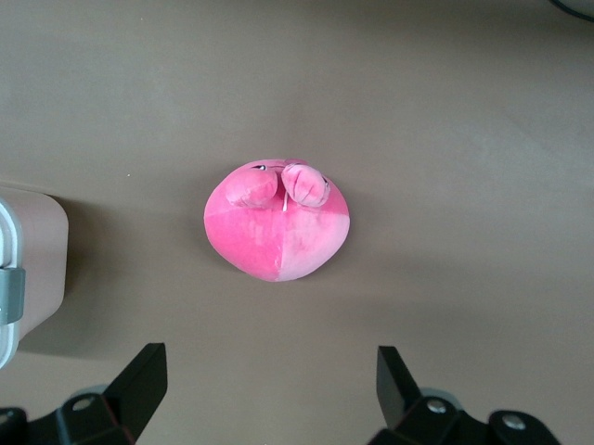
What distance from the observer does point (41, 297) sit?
0.479 metres

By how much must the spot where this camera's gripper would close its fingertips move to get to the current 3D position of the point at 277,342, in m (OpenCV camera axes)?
(-0.024, 0.132, 0.415)

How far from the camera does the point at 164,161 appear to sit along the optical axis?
1.746 feet

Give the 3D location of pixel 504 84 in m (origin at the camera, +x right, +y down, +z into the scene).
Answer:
(0.301, -0.204, 0.522)

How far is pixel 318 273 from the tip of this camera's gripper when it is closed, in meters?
0.401

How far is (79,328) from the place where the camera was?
0.571 meters

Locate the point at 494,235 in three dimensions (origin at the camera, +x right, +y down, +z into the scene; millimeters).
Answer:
(304, 19, 557)

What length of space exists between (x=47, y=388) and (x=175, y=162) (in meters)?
0.434

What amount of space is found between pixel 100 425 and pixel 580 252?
0.682 meters

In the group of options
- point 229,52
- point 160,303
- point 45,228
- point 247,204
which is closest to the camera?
point 247,204

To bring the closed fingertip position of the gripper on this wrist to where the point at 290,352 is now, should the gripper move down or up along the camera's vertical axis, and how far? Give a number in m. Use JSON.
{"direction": "down", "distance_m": 0.149}

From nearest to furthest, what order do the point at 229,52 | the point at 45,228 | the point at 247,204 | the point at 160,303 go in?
the point at 247,204, the point at 45,228, the point at 229,52, the point at 160,303

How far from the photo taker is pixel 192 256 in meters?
0.555

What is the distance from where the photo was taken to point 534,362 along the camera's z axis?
591 mm

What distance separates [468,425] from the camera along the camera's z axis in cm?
10.3

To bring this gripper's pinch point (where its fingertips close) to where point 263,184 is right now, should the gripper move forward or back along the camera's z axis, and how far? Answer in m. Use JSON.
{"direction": "forward", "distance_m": 0.209}

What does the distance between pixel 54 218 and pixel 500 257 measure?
661 millimetres

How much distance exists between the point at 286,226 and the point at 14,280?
1.039 ft

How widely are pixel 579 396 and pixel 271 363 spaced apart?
522 mm

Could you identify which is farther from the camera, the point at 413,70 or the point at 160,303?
the point at 160,303

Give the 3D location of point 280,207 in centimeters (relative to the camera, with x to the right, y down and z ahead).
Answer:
(-2.1, -1.9, 41.0)

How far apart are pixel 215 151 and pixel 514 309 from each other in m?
0.533

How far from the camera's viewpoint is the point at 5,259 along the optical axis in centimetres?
39.8

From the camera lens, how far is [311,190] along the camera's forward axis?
1.242 ft

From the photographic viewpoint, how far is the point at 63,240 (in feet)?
1.697

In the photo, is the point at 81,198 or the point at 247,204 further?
the point at 81,198
